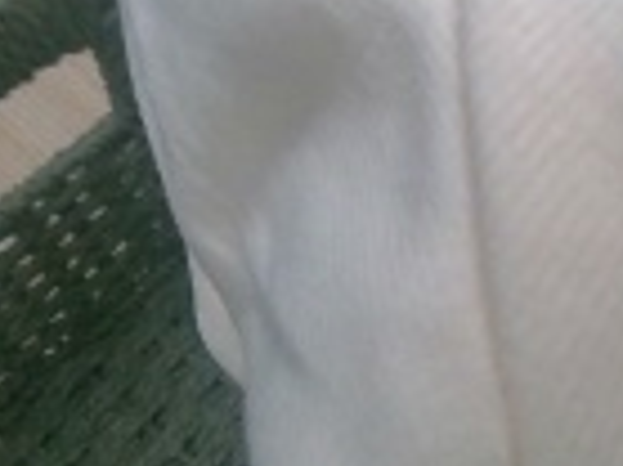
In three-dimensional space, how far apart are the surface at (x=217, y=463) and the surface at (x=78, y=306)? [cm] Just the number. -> 5.5
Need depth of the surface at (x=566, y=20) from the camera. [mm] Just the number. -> 54
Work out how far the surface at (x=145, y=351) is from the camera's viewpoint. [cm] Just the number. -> 27.8
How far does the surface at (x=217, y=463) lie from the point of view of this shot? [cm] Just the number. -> 25.9
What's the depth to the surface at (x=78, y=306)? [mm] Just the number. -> 271
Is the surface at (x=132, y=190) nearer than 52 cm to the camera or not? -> Yes
